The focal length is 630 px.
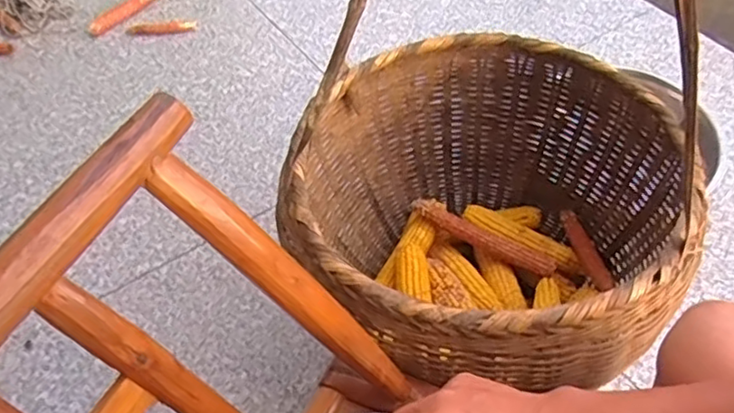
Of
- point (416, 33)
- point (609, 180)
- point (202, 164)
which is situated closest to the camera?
point (609, 180)

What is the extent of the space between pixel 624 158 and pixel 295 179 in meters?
0.514

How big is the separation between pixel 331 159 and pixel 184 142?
1.712 ft

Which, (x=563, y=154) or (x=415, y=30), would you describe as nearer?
(x=563, y=154)

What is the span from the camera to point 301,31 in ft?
5.253

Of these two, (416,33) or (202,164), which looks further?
(416,33)

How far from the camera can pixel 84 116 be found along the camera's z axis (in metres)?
1.464

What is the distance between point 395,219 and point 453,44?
1.089 feet

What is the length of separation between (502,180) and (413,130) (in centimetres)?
18.9

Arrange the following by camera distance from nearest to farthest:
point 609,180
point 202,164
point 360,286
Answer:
1. point 360,286
2. point 609,180
3. point 202,164

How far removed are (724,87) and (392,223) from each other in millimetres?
843

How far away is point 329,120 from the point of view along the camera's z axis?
95.7cm

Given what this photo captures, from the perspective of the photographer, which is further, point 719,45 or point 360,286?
point 719,45

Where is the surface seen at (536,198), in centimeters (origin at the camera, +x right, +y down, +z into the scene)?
(30.1, -1.5, 110.2)

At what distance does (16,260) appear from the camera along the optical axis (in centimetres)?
39.7

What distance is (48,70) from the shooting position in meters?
1.586

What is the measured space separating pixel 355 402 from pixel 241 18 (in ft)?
4.096

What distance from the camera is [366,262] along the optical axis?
1082mm

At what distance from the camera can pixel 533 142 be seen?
1055 mm

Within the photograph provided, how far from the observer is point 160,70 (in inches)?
60.72

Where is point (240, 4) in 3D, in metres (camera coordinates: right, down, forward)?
(-0.331, -0.534, 1.704)

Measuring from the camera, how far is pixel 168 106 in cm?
47.8

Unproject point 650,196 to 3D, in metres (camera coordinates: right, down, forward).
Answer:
(0.422, -0.015, 0.912)
